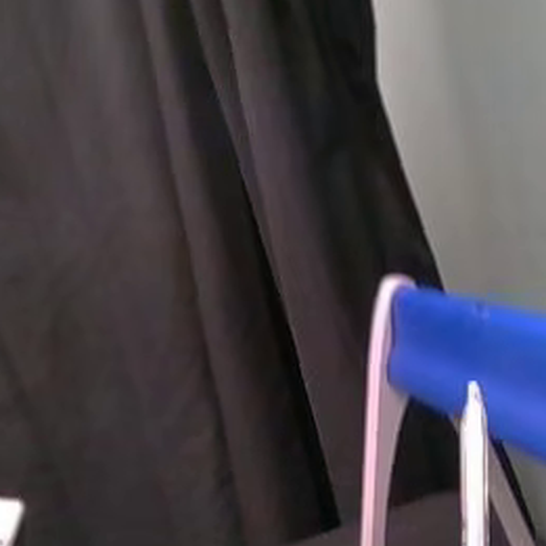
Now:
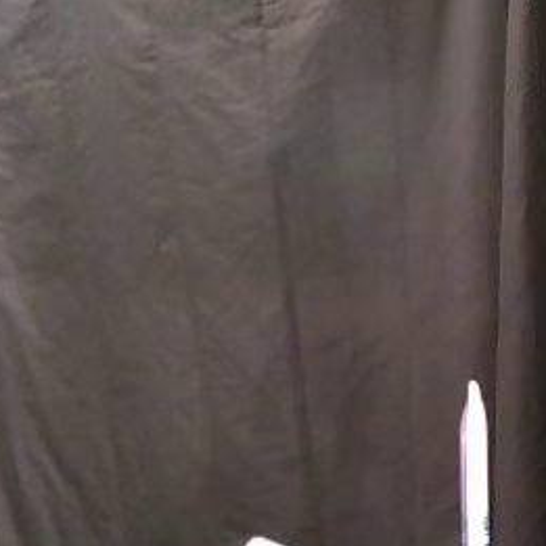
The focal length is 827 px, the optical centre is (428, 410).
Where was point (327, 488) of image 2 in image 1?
[50, 425]
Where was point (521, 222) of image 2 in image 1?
[185, 130]
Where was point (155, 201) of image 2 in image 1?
out of view
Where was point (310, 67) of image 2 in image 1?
out of view
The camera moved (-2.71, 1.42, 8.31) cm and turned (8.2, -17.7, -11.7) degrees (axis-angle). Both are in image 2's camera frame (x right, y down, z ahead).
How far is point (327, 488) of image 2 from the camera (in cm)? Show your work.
Same point in image 1: (50, 425)
Lens distortion: small
With the camera's turn undone = (50, 425) rotated by (-8.2, 17.7, 11.7) degrees = (318, 492)
Disparity in x = 318 - 327 = -9 px, too small to triangulate
Depth: about 129.6 cm
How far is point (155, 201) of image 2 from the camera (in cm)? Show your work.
Same point in image 1: out of view, so can't triangulate
Depth: about 132.0 cm
